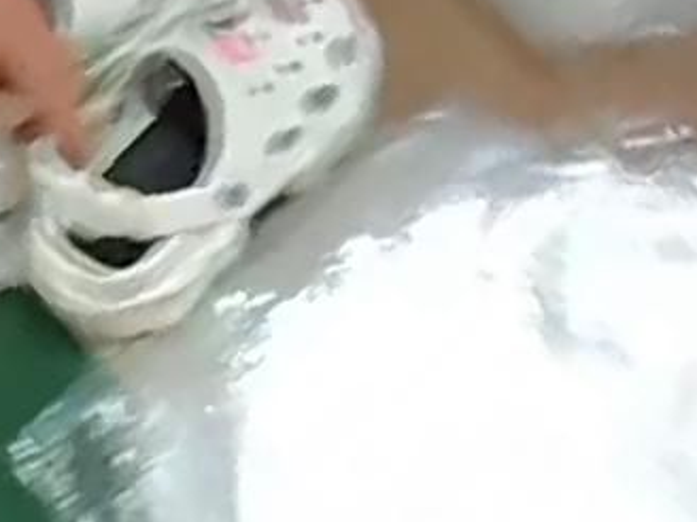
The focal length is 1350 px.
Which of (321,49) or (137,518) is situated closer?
(137,518)

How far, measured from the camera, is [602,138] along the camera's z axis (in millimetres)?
755

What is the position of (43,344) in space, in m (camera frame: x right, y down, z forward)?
(-0.180, 0.050, 0.798)

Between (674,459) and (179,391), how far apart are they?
0.25 metres

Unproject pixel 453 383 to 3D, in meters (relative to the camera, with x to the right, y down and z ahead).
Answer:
(0.053, 0.062, 0.686)

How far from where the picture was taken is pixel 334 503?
66.2 centimetres

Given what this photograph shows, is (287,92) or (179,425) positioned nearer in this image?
(179,425)

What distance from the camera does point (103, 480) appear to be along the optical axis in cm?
69.0

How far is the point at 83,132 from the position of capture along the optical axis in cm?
72.8

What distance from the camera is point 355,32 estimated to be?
2.620 feet

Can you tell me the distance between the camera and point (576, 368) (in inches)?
27.39

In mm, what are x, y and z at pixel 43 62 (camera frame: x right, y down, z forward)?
(-162, -105, 712)

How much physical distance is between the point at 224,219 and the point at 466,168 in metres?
0.16

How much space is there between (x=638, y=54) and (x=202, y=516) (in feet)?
1.37

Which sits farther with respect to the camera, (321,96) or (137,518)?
(321,96)

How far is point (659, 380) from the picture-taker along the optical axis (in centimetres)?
70.1

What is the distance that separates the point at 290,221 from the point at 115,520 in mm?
202

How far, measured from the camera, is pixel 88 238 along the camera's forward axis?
705 millimetres

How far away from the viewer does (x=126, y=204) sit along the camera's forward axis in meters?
0.69

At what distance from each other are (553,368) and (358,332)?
10.2 cm

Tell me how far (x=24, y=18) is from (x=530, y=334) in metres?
0.31
